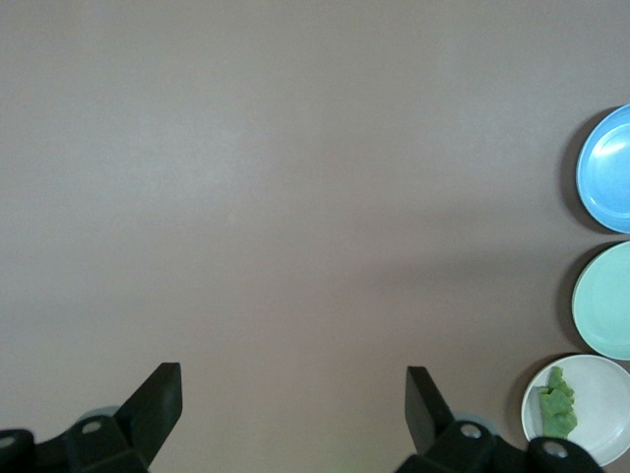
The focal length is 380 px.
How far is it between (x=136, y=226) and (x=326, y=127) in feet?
1.10

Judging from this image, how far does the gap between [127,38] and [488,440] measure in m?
0.66

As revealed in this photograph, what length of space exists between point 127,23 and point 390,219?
19.24 inches

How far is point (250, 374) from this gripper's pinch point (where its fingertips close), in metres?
0.51

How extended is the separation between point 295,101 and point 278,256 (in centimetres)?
23.9

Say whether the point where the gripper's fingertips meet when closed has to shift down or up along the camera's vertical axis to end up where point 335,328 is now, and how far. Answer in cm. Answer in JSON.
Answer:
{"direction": "down", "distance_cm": 8.2}

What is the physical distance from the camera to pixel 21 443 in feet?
0.32

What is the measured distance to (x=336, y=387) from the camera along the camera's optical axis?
2.104ft

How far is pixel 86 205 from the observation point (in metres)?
0.59

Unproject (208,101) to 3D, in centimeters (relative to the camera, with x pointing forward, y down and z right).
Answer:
(57.4, -20.9, -16.6)

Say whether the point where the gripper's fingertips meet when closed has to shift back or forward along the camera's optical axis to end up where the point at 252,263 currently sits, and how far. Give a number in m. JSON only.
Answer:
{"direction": "forward", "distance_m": 0.446}

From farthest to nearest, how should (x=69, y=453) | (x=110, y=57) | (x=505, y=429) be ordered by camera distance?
1. (x=505, y=429)
2. (x=110, y=57)
3. (x=69, y=453)

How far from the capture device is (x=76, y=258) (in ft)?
1.99

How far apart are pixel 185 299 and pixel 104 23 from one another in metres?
0.43

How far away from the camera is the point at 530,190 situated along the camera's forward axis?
595 millimetres

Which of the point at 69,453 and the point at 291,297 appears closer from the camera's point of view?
the point at 69,453

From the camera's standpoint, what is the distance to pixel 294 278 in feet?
2.02

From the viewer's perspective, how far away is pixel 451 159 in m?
0.59

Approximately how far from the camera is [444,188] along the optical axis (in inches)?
23.38

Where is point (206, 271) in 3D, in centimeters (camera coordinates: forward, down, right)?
(61.2, 4.9, -18.0)

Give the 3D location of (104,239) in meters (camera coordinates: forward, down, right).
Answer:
(0.604, -0.001, -0.339)

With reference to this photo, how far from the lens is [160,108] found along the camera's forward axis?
57.5 centimetres

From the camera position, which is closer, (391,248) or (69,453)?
(69,453)

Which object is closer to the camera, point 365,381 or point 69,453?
point 69,453

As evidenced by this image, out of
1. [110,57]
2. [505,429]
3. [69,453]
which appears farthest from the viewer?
[505,429]

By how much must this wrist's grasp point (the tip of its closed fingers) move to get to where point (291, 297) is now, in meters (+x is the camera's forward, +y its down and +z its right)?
(0.455, 0.029, -0.032)

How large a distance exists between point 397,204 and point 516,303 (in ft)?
0.84
